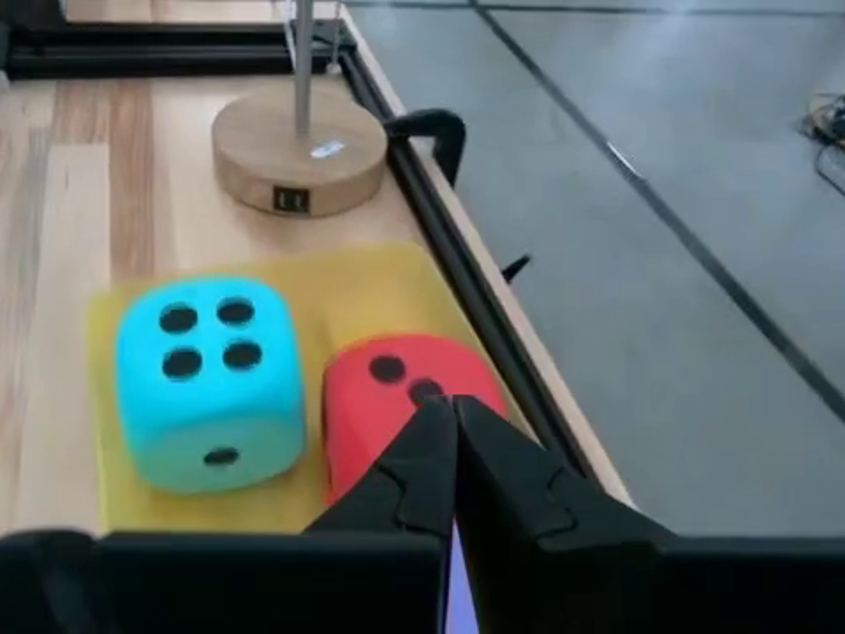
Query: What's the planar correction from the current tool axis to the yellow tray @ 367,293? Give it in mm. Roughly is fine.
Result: left by 34 millimetres, down by 69 millimetres
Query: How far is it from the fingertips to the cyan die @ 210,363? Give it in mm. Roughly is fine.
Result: 167 millimetres
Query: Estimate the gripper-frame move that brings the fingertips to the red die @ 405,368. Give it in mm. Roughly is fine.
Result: left by 8 millimetres, down by 58 millimetres, forward by 142 millimetres
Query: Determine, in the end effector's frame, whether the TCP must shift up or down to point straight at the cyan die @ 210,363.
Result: down
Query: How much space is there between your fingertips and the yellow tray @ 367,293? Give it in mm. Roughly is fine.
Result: 295 millimetres
